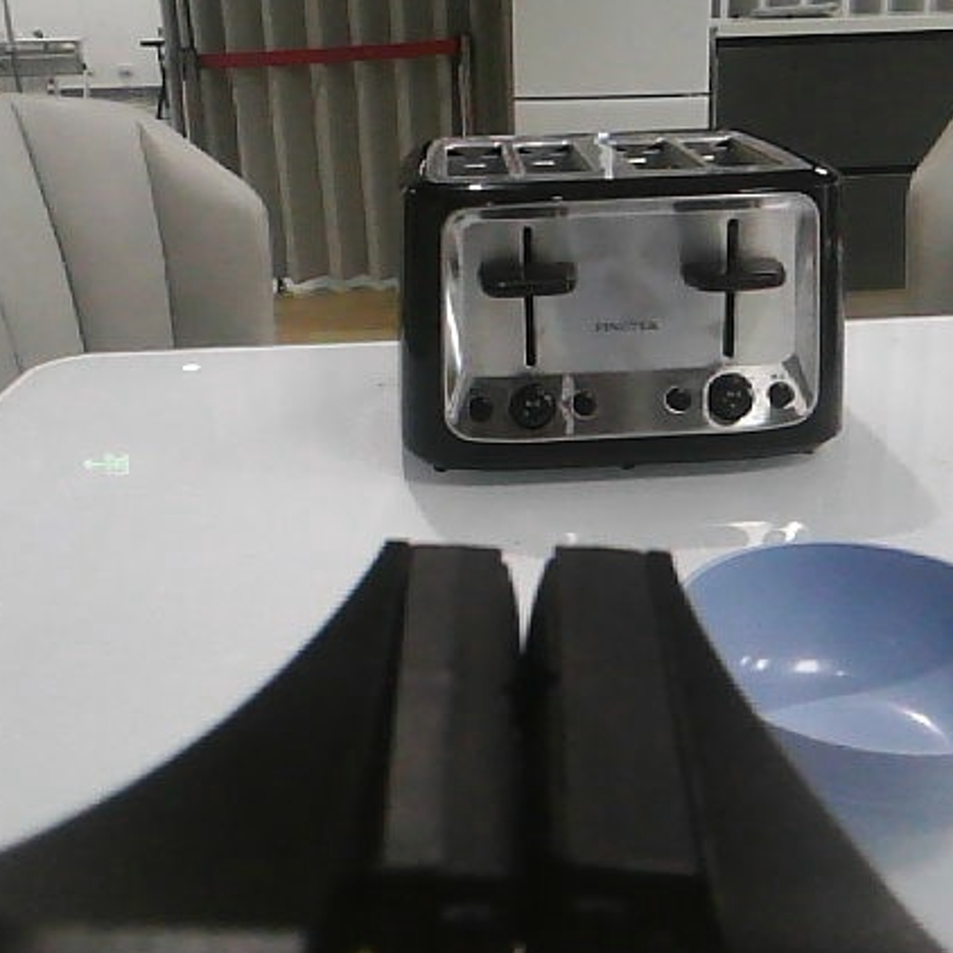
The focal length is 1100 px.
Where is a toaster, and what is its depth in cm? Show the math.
Pixel: (624, 299)
Edge pixels: (403, 304), (841, 294)
Size in the image = √((841 - 403)² + (304 - 294)²) = 438 px
Physical size ≈ 24.8 cm
Depth = focal length · physical size / size in the image = 1100 · 24.8 / 438 = 62.3 cm
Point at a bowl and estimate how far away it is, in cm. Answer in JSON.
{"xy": [904, 678], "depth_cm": 43.2}
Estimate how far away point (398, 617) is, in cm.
10.0
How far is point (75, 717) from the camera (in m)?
0.446
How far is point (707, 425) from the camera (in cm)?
63.8
